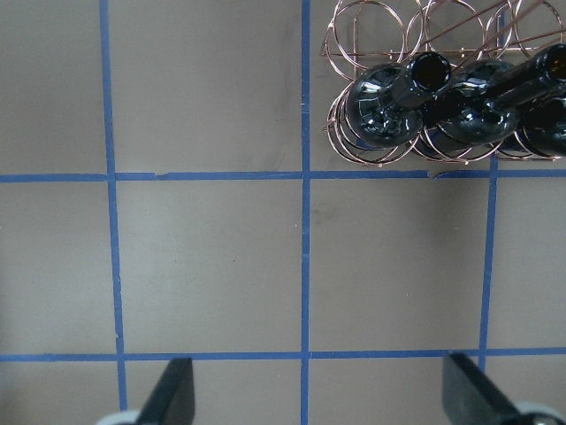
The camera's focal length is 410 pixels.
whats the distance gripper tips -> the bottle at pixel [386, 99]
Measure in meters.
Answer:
Approximately 0.230 meters.
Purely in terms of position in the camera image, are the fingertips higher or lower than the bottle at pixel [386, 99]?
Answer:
Lower.
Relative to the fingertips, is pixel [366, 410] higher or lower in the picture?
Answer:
Lower.
